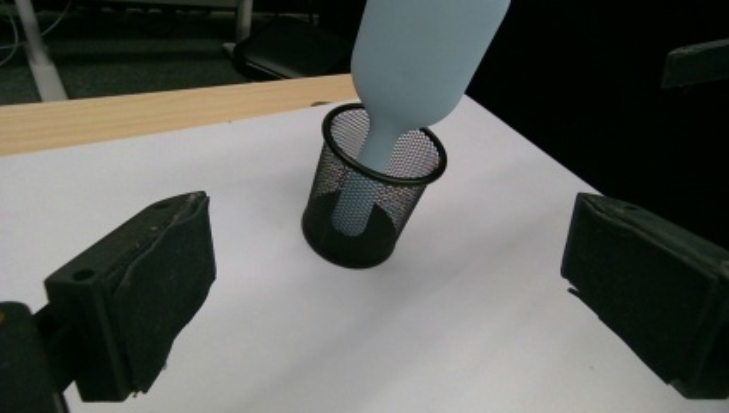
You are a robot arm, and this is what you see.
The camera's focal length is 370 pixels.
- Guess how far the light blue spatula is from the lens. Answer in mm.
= 210
